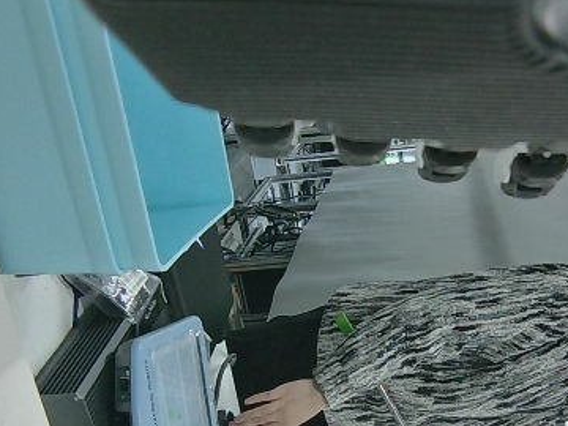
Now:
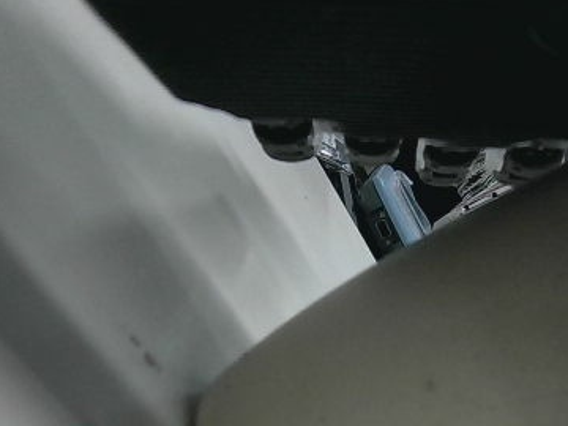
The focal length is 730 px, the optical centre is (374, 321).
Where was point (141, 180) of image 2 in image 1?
out of view
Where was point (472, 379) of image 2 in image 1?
out of view
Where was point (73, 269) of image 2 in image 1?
out of view
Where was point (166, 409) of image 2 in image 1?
out of view
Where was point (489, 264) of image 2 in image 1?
out of view
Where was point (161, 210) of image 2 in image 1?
out of view
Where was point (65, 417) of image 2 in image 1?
out of view
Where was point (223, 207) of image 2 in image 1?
out of view
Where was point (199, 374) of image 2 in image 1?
out of view
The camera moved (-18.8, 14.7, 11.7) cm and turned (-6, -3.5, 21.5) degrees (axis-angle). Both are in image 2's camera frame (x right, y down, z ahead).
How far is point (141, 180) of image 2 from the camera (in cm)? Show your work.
In image 1: out of view, so can't triangulate
Estimated depth: about 19.4 cm
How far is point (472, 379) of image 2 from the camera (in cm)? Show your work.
In image 1: out of view, so can't triangulate
Estimated depth: about 11.1 cm
